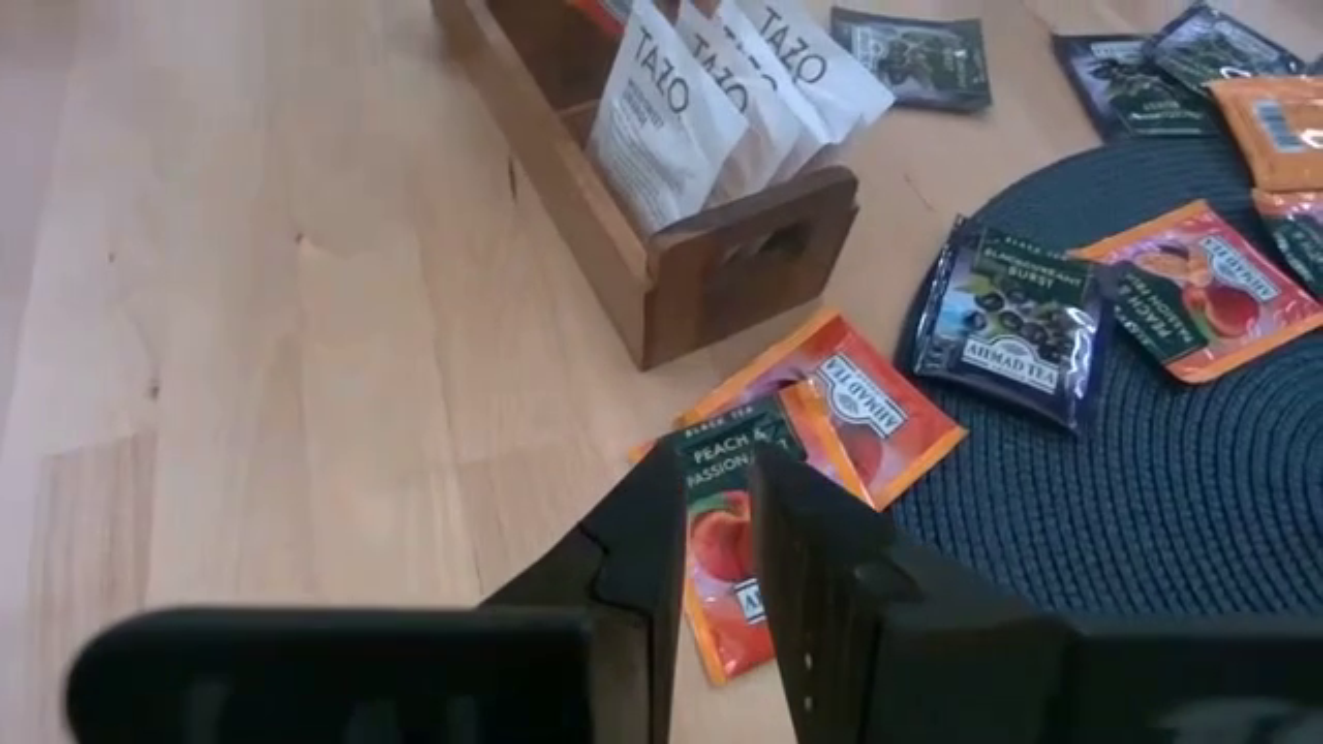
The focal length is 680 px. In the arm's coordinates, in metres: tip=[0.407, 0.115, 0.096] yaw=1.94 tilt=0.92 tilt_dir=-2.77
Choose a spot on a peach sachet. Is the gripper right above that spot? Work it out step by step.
Peach sachet: at (720, 542)
Where the gripper would land: (700, 619)
Offset right in the image ≈ 0.006 m
Offset up in the image ≈ 0.022 m
Image right, in the arm's axes = (cos(yaw), sin(yaw)) = (cos(1.94), sin(1.94)) = (-0.361, 0.933)
Image up, in the arm's axes = (-sin(yaw), cos(yaw)) = (-0.933, -0.361)
Move = offset right × image right + offset up × image up = 0.006 × (-0.361, 0.933) + 0.022 × (-0.933, -0.361) = (-0.023, -0.002) m
Goal = tip + move = (0.407, 0.115) + (-0.023, -0.002) = (0.384, 0.113) m
Length of the move = √((-0.023)² + (-0.002)²) = 0.023 m
Lined up (within 0.02 m)? 0.023 ≥ 0.02, so no
